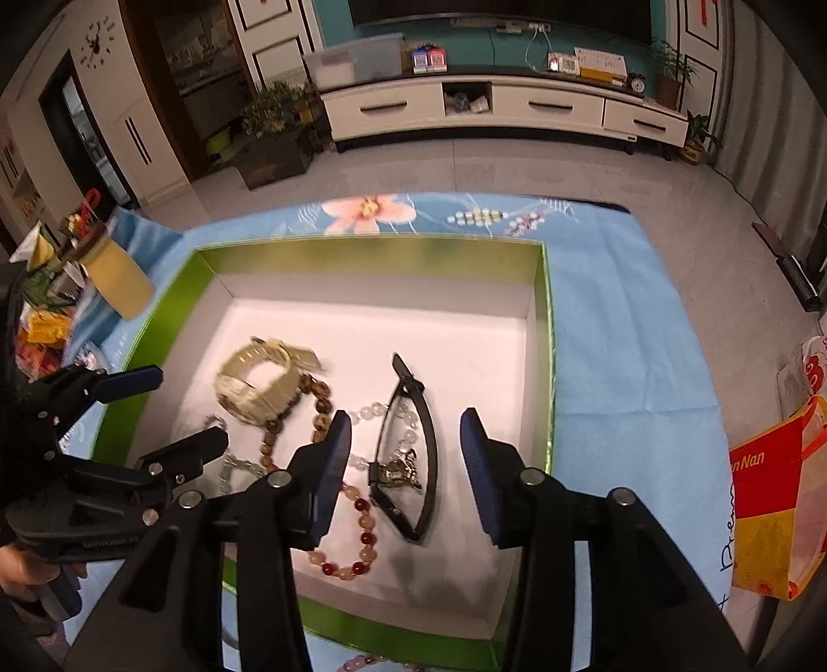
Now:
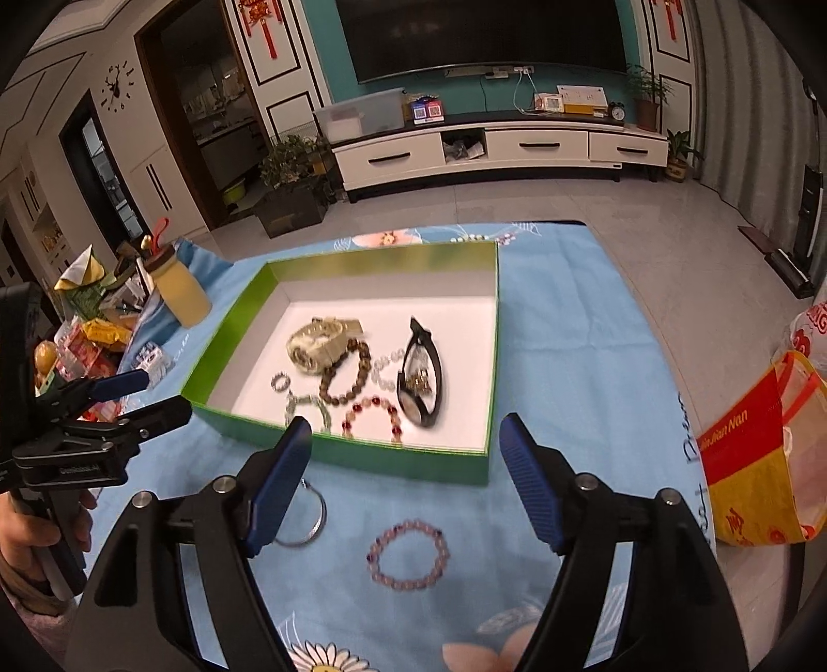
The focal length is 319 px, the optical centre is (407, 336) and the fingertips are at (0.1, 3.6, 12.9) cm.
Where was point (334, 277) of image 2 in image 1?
[290, 271]
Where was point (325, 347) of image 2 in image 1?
[263, 397]
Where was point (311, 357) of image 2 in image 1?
[245, 411]
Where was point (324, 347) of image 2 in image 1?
[262, 397]
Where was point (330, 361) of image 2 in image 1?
[273, 413]
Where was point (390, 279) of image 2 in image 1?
[368, 279]
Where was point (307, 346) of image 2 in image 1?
[237, 396]
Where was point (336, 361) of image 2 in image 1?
[282, 412]
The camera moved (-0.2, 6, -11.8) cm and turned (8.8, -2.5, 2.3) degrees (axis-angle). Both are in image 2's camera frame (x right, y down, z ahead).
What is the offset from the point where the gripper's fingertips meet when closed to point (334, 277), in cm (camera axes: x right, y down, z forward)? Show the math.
In image 1: (290, 271)
Lens distortion: small
Without the rotation = (290, 271) rotated by (-8.8, 2.5, -2.3) degrees = (306, 326)
Parallax in y = 326 - 277 = 49 px
Pixels from centre = 326 - 336 = -10 px
Depth = (focal length * move down - pixels from centre * move ahead) / parallax = (319 * 6 - (-10) * (-11.8)) / 49 = (1914 - 118) / 49 = 1796 / 49 = 36.7 cm
Right of the camera ~ -8.6 cm
Down from the camera ~ -7.0 cm
Offset = (right, down, depth) - fingertips = (-8.6, -7.0, 36.7) - (0.1, 3.6, 12.9) = (-8.7, -10.6, 23.8) cm
Between the fingers? no
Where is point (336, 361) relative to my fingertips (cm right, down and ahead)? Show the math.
In image 1: (282, 412)
Lens distortion: small
Without the rotation = (282, 412) rotated by (-8.8, 2.5, -2.3) degrees = (296, 469)
Parallax in y = 469 - 361 = 108 px
Pixels from centre = 469 - 336 = 133 px
Depth = (focal length * move down - pixels from centre * move ahead) / parallax = (319 * 6 - 133 * (-11.8)) / 108 = (1914 - (-1569.4)) / 108 = 3483.4 / 108 = 32.3 cm
Right of the camera ~ -7.4 cm
Down from the camera ~ 2.5 cm
Offset = (right, down, depth) - fingertips = (-7.4, 2.5, 32.3) - (0.1, 3.6, 12.9) = (-7.5, -1.1, 19.4) cm
Between the fingers? no
